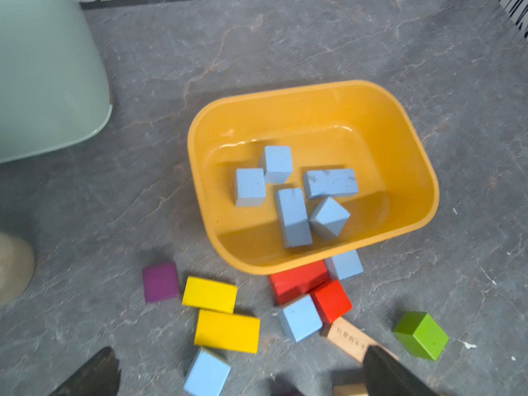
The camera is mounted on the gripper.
Next: overall length of the yellow brick at (x=225, y=331). (Unit: mm) No need to be exact. 58 millimeters
How far is the yellow brick at (x=225, y=331) from me, looking through this camera (mm)? No need to be exact. 247 millimeters
